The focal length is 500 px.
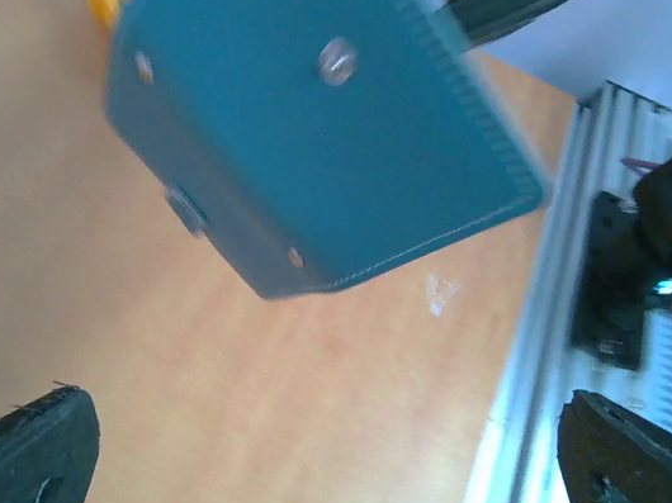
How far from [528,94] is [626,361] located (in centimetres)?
34.7

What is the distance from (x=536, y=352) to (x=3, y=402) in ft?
1.382

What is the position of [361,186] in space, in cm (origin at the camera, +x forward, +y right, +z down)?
(12.7, 0.7, -1.7)

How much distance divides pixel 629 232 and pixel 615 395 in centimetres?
14.6

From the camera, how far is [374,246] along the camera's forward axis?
138mm

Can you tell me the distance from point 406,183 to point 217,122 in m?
0.058

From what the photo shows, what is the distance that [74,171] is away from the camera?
43.1cm

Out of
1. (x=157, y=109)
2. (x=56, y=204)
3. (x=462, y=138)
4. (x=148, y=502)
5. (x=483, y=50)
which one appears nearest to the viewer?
(x=462, y=138)

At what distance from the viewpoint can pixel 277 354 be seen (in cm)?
39.1

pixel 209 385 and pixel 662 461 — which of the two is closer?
pixel 662 461

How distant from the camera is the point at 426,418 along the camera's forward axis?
39.2cm

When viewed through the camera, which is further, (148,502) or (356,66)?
(148,502)

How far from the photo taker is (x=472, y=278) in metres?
0.468

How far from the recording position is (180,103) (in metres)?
0.142

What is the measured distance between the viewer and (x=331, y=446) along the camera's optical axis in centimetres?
36.6

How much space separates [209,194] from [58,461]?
0.354ft

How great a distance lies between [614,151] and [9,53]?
0.679m

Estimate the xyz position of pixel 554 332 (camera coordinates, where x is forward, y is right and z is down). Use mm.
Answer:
(459, 200, 74)

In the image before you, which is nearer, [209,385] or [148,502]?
[148,502]

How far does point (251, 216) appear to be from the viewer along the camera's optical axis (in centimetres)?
16.3

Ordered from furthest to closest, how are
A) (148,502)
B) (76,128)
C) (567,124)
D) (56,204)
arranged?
1. (567,124)
2. (76,128)
3. (56,204)
4. (148,502)

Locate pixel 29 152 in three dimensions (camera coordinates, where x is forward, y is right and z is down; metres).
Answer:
(0.430, -0.272, -0.088)

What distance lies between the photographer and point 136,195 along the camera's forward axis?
433 millimetres
